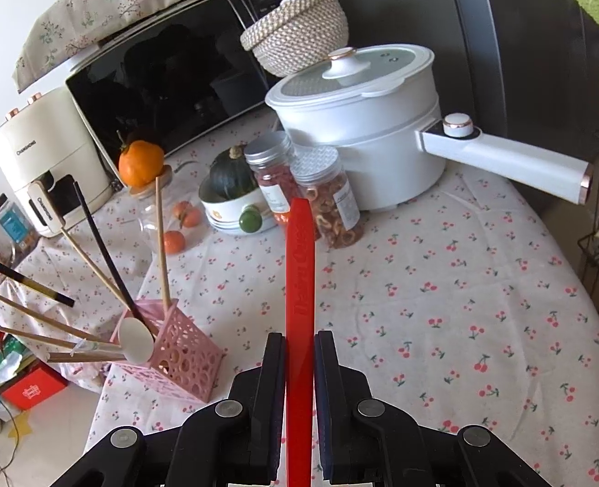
Comparing how far point (98, 372) and point (468, 183) are from the camera, the nearer is point (468, 183).
The depth at point (35, 224) is 24.0 inches.
The distance from the camera to point (474, 84) is 19.9 inches.
From the viewpoint of this photo, point (523, 427) is 7.7 inches away.
When point (425, 448) and point (366, 80) are compared by camera distance, the farther is point (366, 80).
